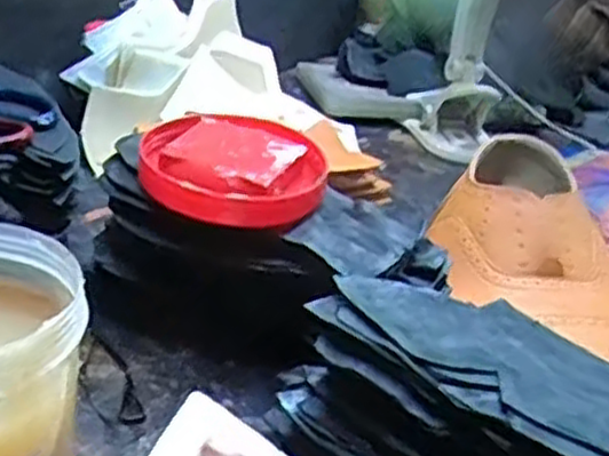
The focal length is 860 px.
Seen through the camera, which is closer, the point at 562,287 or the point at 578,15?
the point at 562,287

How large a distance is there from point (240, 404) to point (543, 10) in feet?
2.405

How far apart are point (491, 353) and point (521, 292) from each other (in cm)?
21.9

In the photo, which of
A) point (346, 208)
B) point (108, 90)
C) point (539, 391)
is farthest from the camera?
point (108, 90)

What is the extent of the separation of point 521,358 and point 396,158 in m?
0.511

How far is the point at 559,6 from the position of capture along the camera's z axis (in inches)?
43.06

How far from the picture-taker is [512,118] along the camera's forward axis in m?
0.972

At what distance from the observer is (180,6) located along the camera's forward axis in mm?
885

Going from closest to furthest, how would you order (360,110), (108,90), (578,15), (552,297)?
(552,297)
(108,90)
(360,110)
(578,15)

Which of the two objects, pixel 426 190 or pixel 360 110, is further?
pixel 360 110

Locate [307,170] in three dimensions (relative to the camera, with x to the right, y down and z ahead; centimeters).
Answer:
(0.2, -3.9, 58.6)

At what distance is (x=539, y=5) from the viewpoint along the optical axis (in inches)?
41.54

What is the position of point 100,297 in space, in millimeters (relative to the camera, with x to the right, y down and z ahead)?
(-145, 50, 615)

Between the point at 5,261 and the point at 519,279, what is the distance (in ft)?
1.227

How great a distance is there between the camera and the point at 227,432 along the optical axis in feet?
1.595

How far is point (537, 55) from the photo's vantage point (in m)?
1.093

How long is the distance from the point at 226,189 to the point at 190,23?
0.412 meters

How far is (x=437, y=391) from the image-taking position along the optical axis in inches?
15.71

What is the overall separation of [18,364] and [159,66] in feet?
1.689

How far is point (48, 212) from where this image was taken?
23.30 inches

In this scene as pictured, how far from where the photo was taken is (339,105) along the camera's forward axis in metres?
1.000

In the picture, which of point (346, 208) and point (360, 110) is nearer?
point (346, 208)

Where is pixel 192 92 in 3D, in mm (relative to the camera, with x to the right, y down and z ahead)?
(-112, -137, 866)
